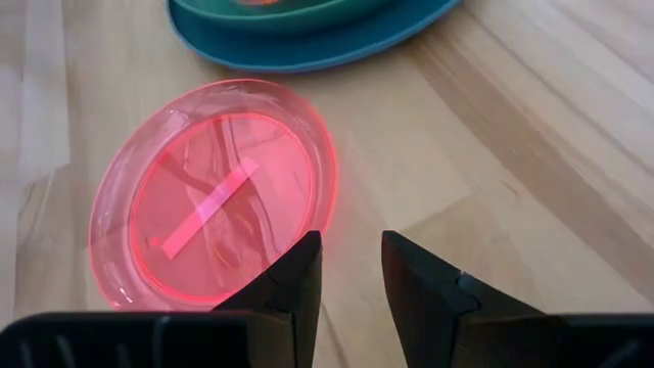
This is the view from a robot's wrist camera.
Question: Is my end effector aligned on the pink plate at (214, 194) inside 1 inch?
a: No
b: Yes
Answer: a

Question: Along the approach direction, how far must the gripper still advance to reach the pink plate at (214, 194)?
a: 4 inches
b: 2 inches
c: 7 inches
d: 15 inches
Answer: a

